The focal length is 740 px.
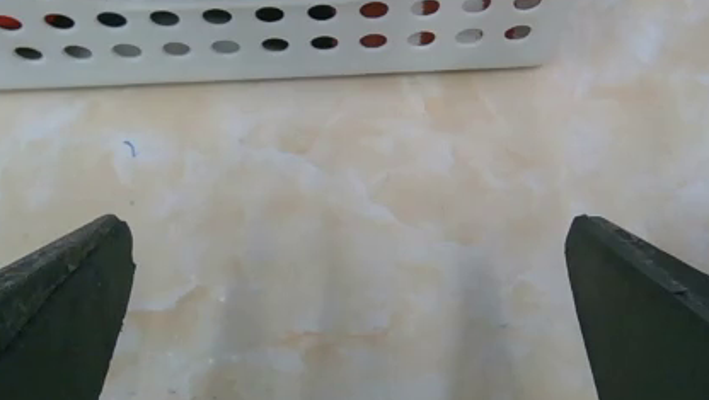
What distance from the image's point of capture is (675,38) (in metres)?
0.247

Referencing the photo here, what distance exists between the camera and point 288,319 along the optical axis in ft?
0.679

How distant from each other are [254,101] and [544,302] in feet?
0.357

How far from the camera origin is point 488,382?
0.199 metres

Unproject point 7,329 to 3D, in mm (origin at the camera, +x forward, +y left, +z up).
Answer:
(100, 46, -17)

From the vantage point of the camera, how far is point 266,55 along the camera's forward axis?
0.222 meters

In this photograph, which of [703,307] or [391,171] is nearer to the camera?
[703,307]

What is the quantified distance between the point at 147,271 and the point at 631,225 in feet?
0.464

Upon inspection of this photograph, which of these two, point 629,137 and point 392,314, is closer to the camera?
point 392,314

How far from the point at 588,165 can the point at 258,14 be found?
11.0 centimetres

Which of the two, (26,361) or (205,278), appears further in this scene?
(205,278)

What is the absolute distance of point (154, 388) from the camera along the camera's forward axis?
0.200m

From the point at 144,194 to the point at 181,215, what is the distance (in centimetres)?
1.4

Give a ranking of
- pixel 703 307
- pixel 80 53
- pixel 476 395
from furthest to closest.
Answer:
pixel 80 53
pixel 476 395
pixel 703 307

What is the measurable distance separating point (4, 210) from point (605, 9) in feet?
0.681

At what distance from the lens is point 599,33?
24.8 cm

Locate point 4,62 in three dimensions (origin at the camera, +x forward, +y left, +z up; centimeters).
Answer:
(22.0, 10.5, 4.2)

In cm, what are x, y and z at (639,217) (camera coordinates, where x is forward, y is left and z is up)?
(21.8, -8.5, -0.5)

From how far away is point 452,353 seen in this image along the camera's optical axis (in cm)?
20.2

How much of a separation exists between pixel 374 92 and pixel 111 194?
0.087 metres

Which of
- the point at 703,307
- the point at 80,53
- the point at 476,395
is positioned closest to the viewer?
the point at 703,307

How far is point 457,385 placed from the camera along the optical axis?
199 mm

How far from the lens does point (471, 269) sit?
21.2cm
